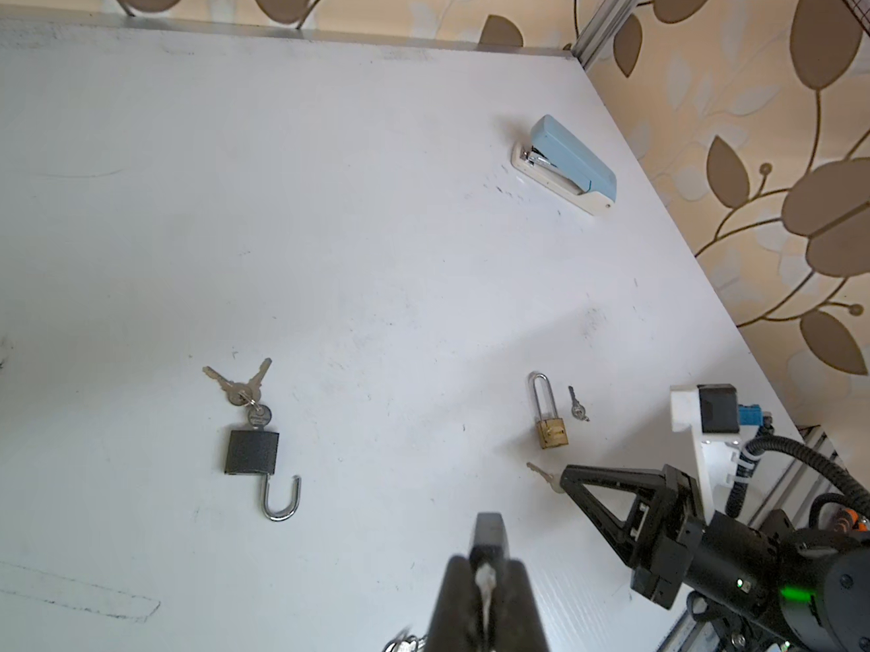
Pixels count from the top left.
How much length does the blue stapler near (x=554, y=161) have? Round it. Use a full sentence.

The actual length of the blue stapler near (x=554, y=161) is close to 14 centimeters.

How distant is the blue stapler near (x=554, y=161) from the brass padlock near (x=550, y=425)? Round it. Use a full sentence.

The real-world distance between the brass padlock near (x=550, y=425) and the blue stapler near (x=554, y=161) is approximately 32 centimeters.

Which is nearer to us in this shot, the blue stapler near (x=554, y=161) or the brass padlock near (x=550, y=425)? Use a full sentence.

Comparing the blue stapler near (x=554, y=161) and the brass padlock near (x=550, y=425), the smaller distance from the camera belongs to the brass padlock.

